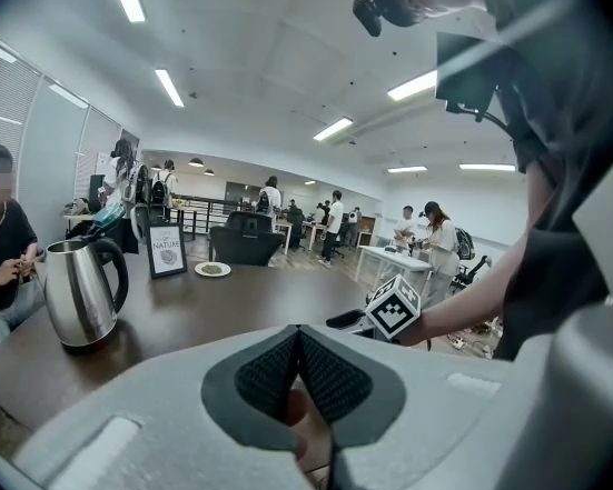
Depth check: is the point at (358, 177) in front of the point at (236, 112) from the camera's point of view? Answer: no
Along the viewing direction, how far away is the point at (177, 148) in meters? Tell me briefly. Answer: Roughly 3.1 meters from the viewpoint.
Distance, the point at (236, 112) to the point at (277, 157) in meters? Answer in a sentence. Answer: The distance is about 1.6 meters.
What is the distance between the camera and the point at (277, 157) in meters? Answer in a sentence. Answer: I'd estimate 4.1 meters.
Pick the nearer of the point at (407, 261) and the point at (286, 132). Tell me briefly. Answer: The point at (407, 261), by the look of it.
camera to the point at (364, 227) distance pls
(Unit: meters) Tell me briefly. Answer: Maybe 5.6 meters.
How far is it from the point at (177, 148) over to the point at (358, 177) in meters? Tell me briefly. Answer: Looks like 5.2 meters.
